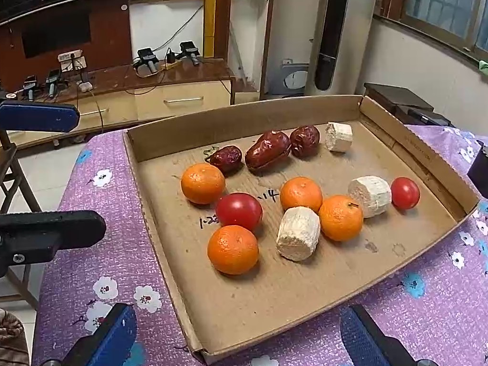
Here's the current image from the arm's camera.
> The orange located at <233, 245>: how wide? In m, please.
Roughly 0.032 m.
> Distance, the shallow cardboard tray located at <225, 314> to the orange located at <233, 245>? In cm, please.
Roughly 4.4 cm.
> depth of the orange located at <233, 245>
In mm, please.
Maybe 181 mm.
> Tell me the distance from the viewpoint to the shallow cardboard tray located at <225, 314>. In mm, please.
The depth is 180 mm.
